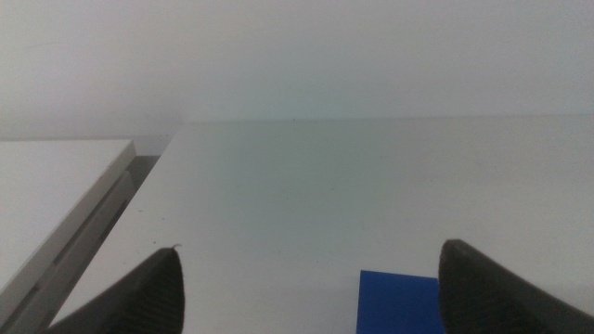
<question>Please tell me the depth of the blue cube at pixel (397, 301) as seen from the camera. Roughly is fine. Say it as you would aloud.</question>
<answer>Two hundred sixty-six millimetres</answer>
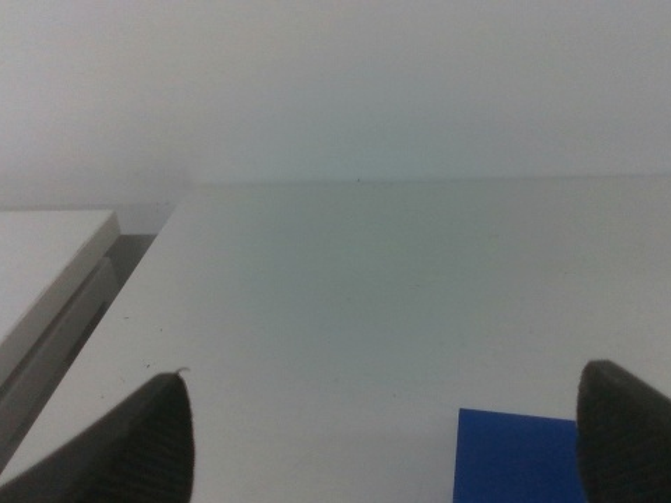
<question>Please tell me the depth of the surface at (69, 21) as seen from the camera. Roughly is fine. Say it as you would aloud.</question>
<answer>Five hundred seventy millimetres</answer>
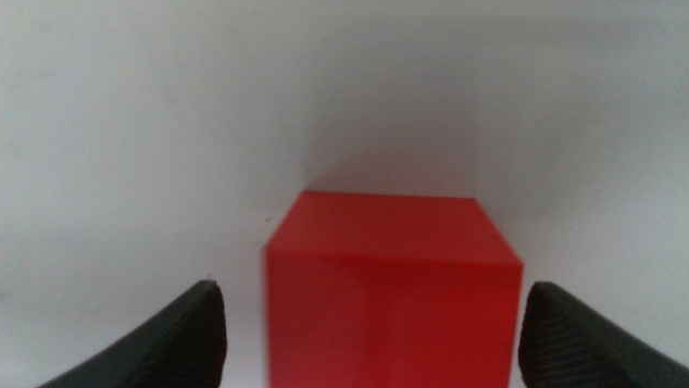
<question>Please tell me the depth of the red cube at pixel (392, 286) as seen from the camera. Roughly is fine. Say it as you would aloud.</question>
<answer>One hundred three millimetres</answer>
